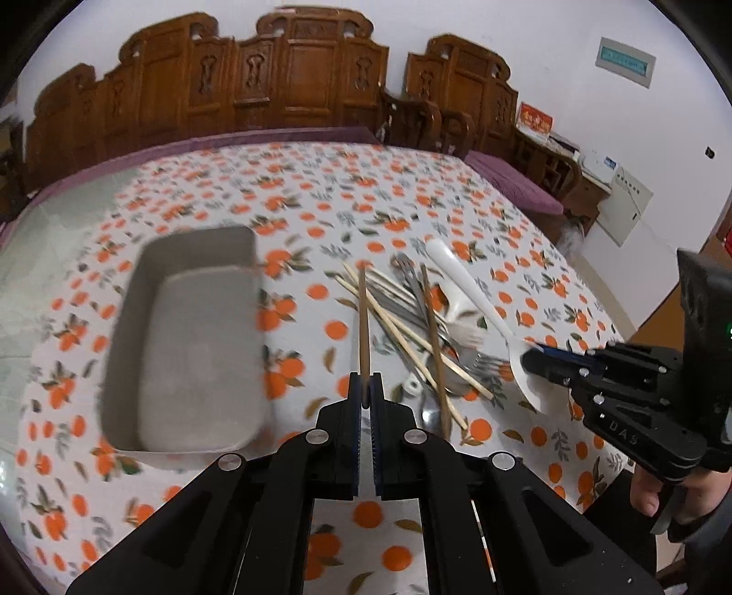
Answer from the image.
Input: Where along the depth axis is the spot at pixel (479, 150), counting from the camera in cm? Tell me briefly.
Output: Estimated at 127.5 cm.
Input: Find which of the spot at pixel (546, 129) and the spot at pixel (396, 533) lies farther from the camera. Tell me briefly.
Output: Looks like the spot at pixel (546, 129).
Input: Distance of the spot at pixel (593, 311) from the lens in cm? Answer in a sentence.
Output: The camera is 35.6 cm from the spot at pixel (593, 311).
Input: Depth reading at the spot at pixel (557, 487) in cm? Tell me briefly.
Output: Close to 17.4 cm.
Input: Does the camera see the spot at pixel (372, 517) from a shorter distance than the spot at pixel (144, 162)?
Output: yes
Input: Work out how far the spot at pixel (396, 533) is from the spot at pixel (546, 129). Use cm. Tell me briefly.
Output: Just about 199.9 cm.
